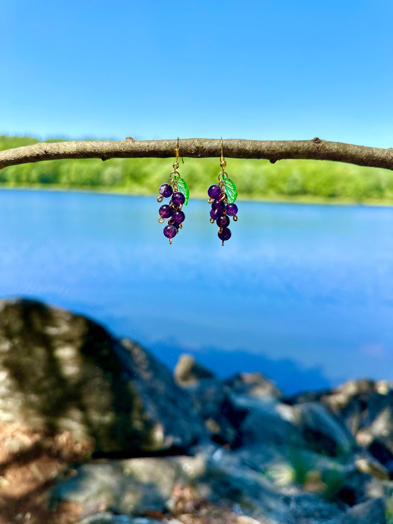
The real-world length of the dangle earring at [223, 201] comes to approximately 52 mm.
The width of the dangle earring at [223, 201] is 13 mm.
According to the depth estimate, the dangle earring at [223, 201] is 313 mm from the camera.
